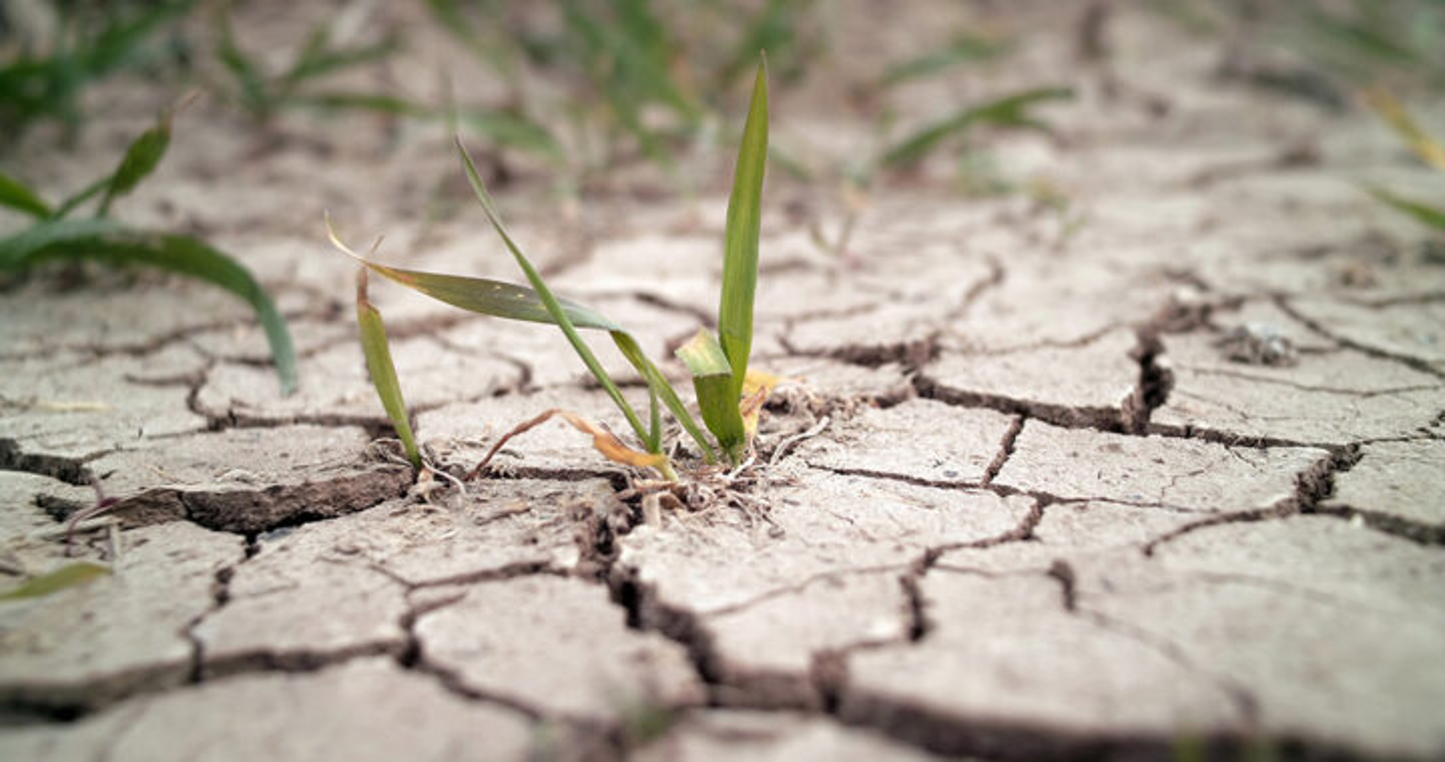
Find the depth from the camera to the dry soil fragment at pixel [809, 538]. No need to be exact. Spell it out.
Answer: thirty-three centimetres
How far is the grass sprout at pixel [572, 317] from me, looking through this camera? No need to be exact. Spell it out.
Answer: thirty-five centimetres
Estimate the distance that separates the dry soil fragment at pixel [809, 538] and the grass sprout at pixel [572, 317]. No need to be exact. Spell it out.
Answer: eight centimetres
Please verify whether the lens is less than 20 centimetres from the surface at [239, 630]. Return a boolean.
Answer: false
